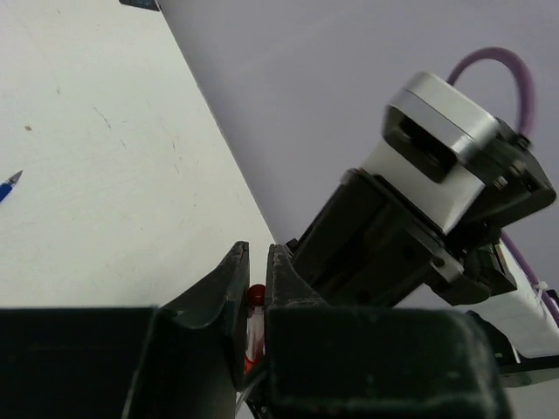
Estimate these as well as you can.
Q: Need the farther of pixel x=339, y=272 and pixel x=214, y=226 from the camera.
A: That's pixel x=214, y=226.
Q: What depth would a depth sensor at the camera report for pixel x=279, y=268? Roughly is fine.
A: Around 110 millimetres.
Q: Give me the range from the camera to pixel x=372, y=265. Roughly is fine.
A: About 183 millimetres.
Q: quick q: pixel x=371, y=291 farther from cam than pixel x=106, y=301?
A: No.
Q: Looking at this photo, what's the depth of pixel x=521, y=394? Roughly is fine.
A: Roughly 592 millimetres from the viewpoint.
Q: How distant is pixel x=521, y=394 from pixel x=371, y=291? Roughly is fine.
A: It comes to 621 millimetres.
